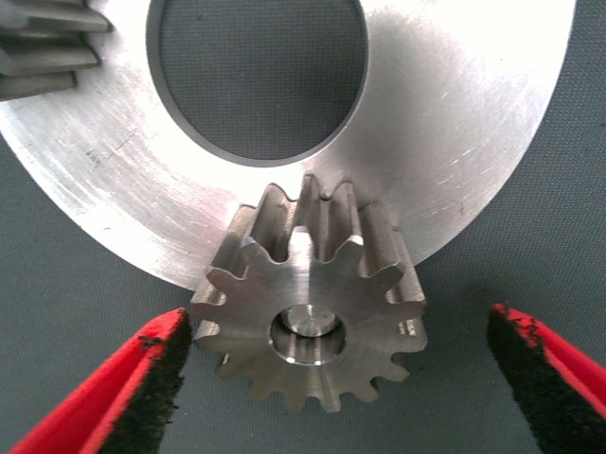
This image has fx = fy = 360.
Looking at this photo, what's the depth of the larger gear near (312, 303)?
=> 7.6 cm
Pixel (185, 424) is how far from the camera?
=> 14.9 cm
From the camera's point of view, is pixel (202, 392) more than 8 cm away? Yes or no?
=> Yes
